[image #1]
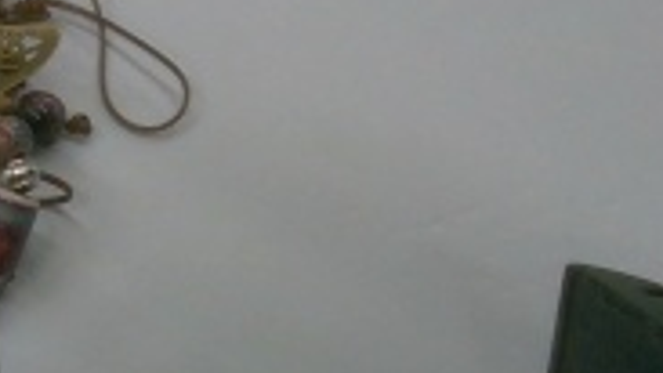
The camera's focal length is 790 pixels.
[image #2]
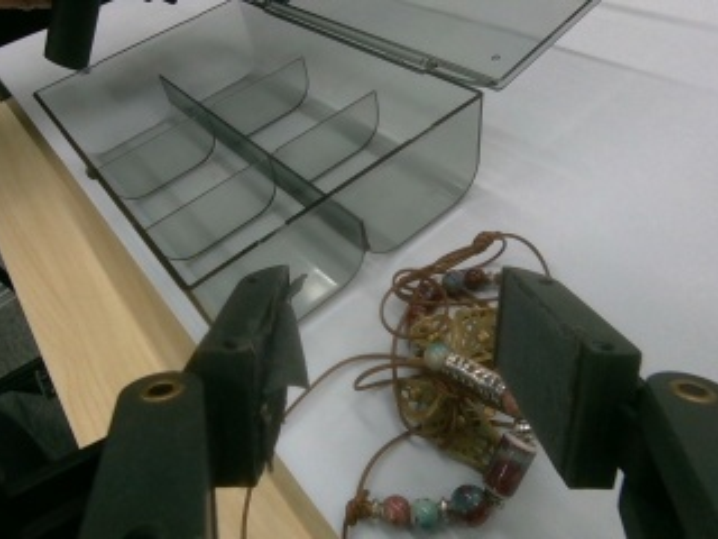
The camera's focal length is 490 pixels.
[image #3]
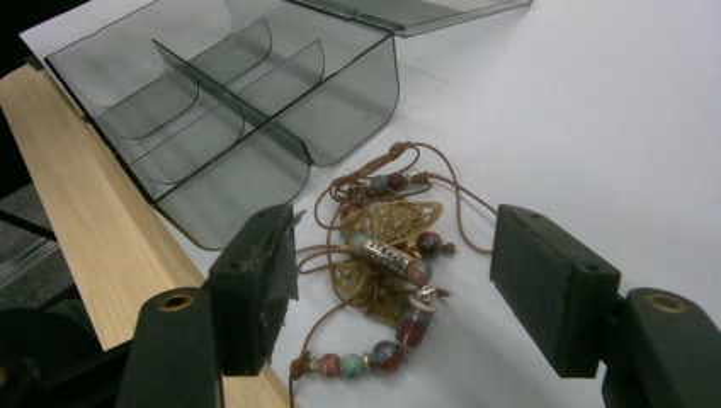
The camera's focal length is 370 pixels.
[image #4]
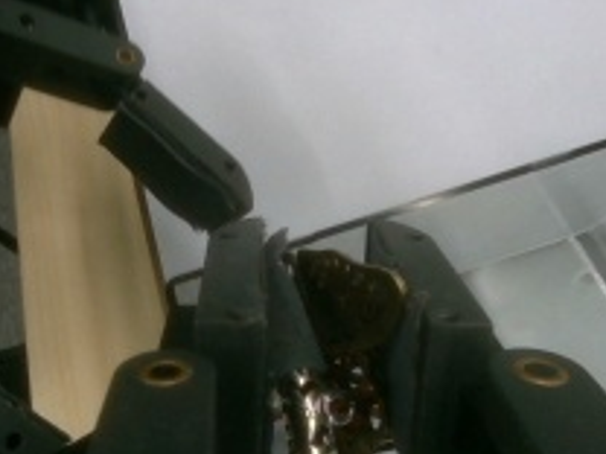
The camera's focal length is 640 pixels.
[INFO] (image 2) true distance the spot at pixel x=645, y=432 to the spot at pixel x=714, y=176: 0.172 m
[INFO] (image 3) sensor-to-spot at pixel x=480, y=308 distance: 0.129 m
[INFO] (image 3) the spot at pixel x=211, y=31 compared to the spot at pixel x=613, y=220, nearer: the spot at pixel x=613, y=220
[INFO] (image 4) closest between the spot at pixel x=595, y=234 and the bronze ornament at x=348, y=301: the bronze ornament at x=348, y=301
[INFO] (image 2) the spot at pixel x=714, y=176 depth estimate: 0.190 m
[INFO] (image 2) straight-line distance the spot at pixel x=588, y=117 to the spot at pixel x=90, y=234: 0.258 m
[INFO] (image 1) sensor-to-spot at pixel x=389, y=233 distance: 0.152 m
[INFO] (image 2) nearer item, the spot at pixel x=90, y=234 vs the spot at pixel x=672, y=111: the spot at pixel x=672, y=111
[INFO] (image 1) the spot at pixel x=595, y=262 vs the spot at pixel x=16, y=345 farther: the spot at pixel x=595, y=262
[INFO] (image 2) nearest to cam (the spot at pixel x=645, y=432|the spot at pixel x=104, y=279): the spot at pixel x=645, y=432
